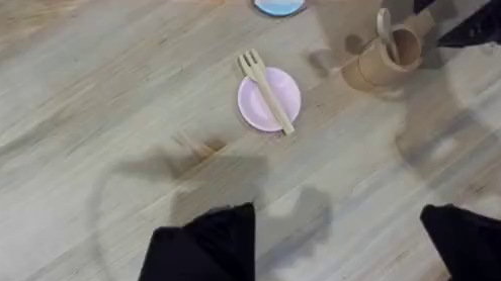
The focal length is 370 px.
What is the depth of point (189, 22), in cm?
44.9
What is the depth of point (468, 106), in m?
0.511
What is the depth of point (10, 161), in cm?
41.3
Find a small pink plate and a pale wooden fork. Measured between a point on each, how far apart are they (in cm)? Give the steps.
Small pink plate: pixel (254, 110), depth ≈ 45.5 cm
Pale wooden fork: pixel (252, 65), depth ≈ 45.6 cm
Difference in the image plane ≈ 5.7 cm
Depth difference = 45.6 - 45.5 = 0.1 cm
Total distance = √(difference in the image plane² + depth difference²) = √(5.7² + 0.1²) = 5.7 cm
